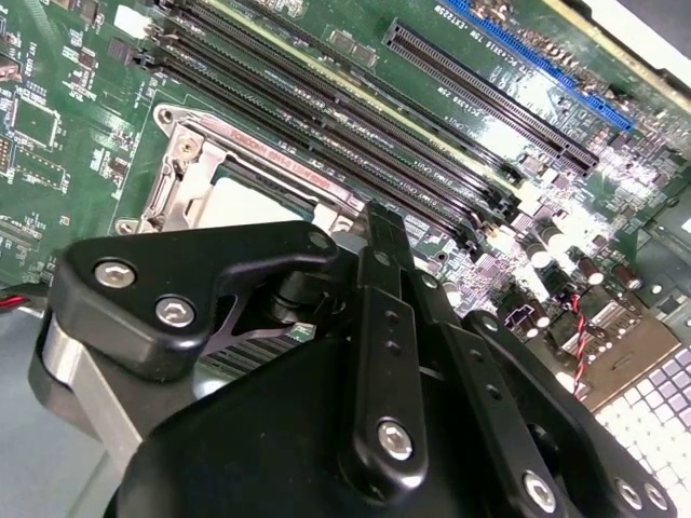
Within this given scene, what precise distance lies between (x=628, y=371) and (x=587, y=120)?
0.338ft

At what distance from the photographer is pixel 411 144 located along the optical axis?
162 mm

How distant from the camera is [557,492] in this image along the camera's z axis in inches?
2.59

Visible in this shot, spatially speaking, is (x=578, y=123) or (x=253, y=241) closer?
(x=253, y=241)

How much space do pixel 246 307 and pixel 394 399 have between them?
2.02 inches

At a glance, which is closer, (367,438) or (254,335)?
(367,438)

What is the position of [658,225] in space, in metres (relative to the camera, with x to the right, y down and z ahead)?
(0.128, -0.013, 0.173)

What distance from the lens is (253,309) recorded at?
0.357 feet

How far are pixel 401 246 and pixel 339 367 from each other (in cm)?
6.2

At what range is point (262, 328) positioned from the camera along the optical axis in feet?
0.349

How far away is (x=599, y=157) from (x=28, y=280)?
25.9 centimetres

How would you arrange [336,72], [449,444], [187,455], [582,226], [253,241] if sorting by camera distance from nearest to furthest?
1. [187,455]
2. [449,444]
3. [253,241]
4. [336,72]
5. [582,226]

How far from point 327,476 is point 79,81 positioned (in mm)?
167

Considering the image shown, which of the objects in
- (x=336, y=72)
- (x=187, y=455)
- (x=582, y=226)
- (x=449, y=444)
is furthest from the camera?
(x=582, y=226)

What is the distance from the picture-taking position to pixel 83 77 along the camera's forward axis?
0.156 meters

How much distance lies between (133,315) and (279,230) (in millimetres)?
48

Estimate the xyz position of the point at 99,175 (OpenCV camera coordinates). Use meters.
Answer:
(-0.101, -0.034, 0.176)

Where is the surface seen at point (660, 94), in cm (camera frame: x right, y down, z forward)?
(6.6, -3.4, 8.9)

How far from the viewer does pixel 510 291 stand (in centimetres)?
19.5

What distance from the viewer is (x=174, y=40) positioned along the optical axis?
0.473ft

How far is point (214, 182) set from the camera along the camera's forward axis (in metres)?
0.169

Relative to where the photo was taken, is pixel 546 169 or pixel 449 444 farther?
pixel 546 169

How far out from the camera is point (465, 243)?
16.9 cm
